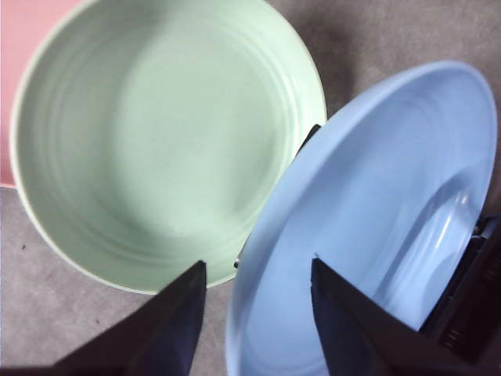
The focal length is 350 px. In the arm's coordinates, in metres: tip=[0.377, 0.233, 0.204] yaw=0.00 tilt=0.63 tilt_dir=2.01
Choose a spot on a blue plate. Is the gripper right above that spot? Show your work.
Blue plate: at (380, 197)
Spot straight below the gripper: (259, 271)
Error right in the image ≈ 0.045 m
Error up in the image ≈ 0.038 m
Image right, in the arm's axes = (cos(yaw), sin(yaw)) = (cos(0.00), sin(0.00)) = (1.000, 0.000)
Image up, in the arm's axes = (-sin(yaw), cos(yaw)) = (0.000, 1.000)
Move = error right × image right + error up × image up = 0.045 × (1.000, 0.000) + 0.038 × (0.000, 1.000) = (0.045, 0.038) m
New position = tip + move = (0.377, 0.233) + (0.045, 0.038) = (0.422, 0.271) m
Length of the move = √(0.045² + 0.038²) = 0.059 m
Lined up (within 0.02 m)? 0.059 ≥ 0.02, so no
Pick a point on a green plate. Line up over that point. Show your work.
Green plate: at (164, 113)
Spot straight below the gripper: (259, 271)
Error right in the image ≈ -0.083 m
Error up in the image ≈ 0.093 m
Image right, in the arm's axes = (cos(yaw), sin(yaw)) = (cos(0.00), sin(0.00)) = (1.000, 0.000)
Image up, in the arm's axes = (-sin(yaw), cos(yaw)) = (0.000, 1.000)
Move = error right × image right + error up × image up = -0.083 × (1.000, 0.000) + 0.093 × (0.000, 1.000) = (-0.083, 0.093) m
New position = tip + move = (0.377, 0.233) + (-0.083, 0.093) = (0.294, 0.326) m
Length of the move = √((-0.083)² + 0.093²) = 0.125 m
Already lined up (within 0.02 m)? 0.125 ≥ 0.02, so no
